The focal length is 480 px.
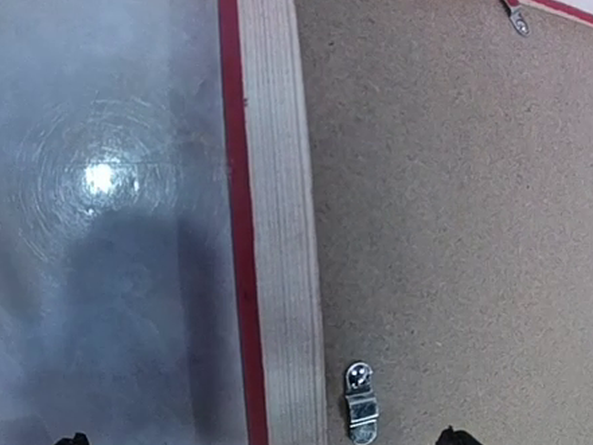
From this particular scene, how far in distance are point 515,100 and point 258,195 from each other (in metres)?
0.098

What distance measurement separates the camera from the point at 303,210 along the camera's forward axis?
0.349 ft

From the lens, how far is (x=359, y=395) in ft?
0.388

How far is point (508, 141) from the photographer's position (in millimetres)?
141

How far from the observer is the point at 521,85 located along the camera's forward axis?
145 millimetres

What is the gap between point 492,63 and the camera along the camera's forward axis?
0.462ft

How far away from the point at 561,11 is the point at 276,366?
0.167 m

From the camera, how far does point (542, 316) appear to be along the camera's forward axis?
0.145 m

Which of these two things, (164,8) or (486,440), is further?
(486,440)

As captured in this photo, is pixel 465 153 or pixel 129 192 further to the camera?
pixel 465 153

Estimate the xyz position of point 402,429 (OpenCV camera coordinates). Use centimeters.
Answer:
(3.1, 5.9, 12.5)

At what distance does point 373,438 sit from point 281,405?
3.5 centimetres

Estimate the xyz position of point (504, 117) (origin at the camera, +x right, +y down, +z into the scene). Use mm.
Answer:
(68, -34, 141)

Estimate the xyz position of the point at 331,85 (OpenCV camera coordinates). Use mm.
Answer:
(9, -35, 119)

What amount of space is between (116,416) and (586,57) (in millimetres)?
209

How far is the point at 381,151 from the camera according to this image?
12.4 cm

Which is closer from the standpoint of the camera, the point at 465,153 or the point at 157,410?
the point at 157,410

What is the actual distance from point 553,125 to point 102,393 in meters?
0.165

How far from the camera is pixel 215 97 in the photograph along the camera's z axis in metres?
0.120

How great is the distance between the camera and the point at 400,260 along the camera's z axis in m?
0.125

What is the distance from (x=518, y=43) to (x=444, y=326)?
0.099 meters
